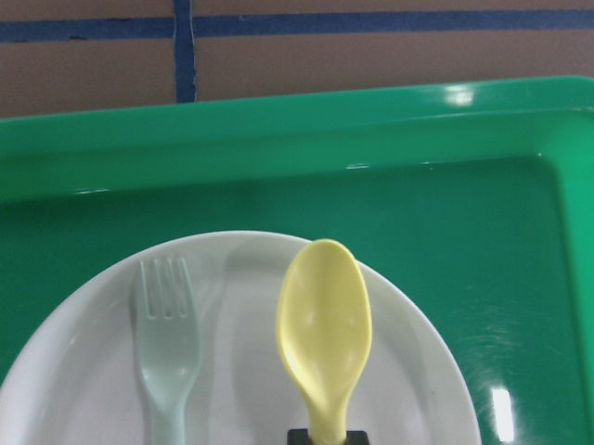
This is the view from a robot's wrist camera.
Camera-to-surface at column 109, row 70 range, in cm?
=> Looks like 19.4 cm.
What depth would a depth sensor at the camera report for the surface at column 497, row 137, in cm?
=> Maybe 19.0 cm.
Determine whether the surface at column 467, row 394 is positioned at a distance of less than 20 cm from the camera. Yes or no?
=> yes
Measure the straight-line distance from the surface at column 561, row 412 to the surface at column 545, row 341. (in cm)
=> 3.2 cm or so.
